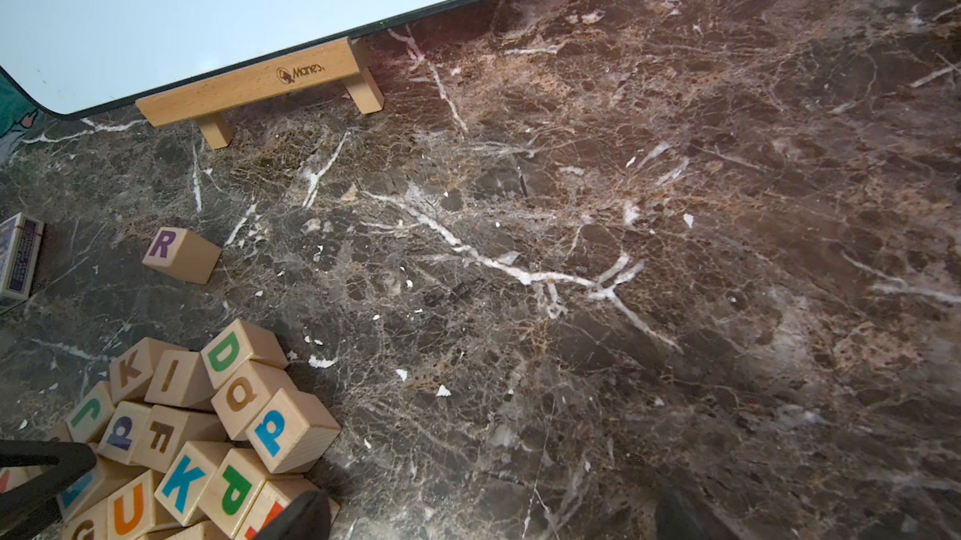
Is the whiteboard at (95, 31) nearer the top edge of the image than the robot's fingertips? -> Yes
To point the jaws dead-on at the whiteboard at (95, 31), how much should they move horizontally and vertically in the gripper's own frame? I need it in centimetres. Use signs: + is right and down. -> -29.4, -13.1
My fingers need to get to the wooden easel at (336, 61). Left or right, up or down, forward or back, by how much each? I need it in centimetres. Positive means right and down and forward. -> -10.6, -11.0, 23.2
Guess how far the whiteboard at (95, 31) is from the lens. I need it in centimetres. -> 27.4
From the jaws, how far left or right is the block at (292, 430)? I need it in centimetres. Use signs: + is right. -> -10.1
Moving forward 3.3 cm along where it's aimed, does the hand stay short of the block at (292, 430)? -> Yes
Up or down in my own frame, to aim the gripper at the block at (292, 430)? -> down
